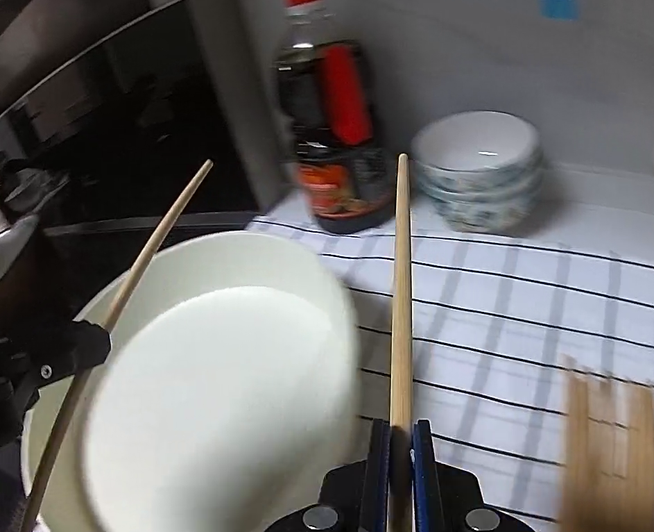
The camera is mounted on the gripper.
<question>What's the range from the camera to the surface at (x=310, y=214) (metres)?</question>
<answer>approximately 0.51 m</answer>
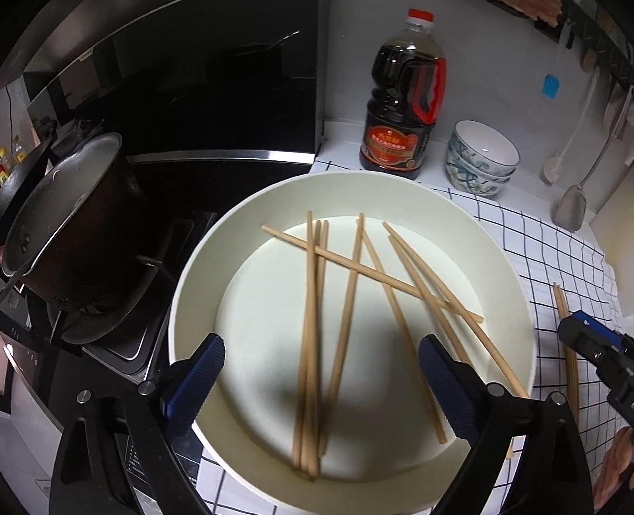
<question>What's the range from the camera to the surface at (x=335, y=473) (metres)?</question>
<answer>approximately 0.14 m</answer>
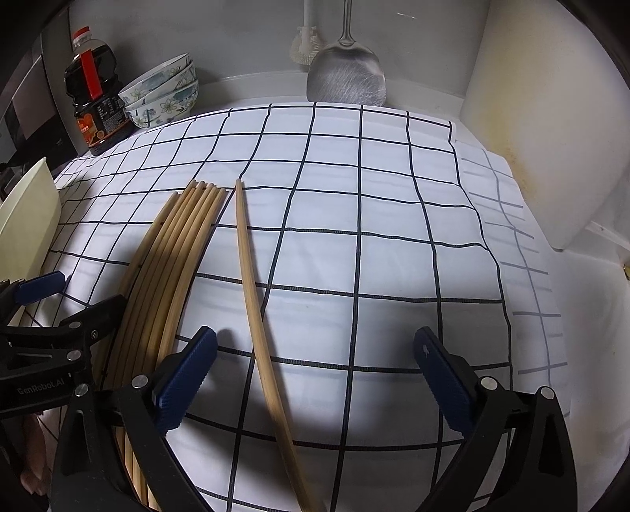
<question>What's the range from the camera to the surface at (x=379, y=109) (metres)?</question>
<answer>approximately 0.20 m</answer>
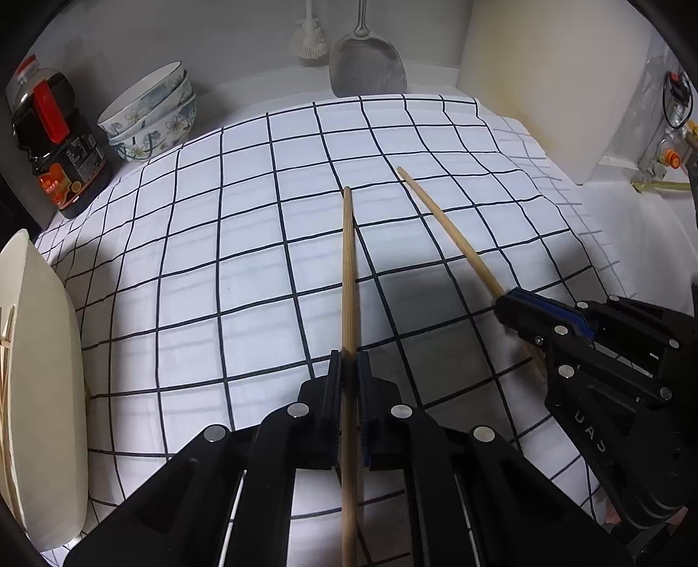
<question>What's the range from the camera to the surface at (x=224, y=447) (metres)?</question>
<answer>approximately 0.06 m</answer>
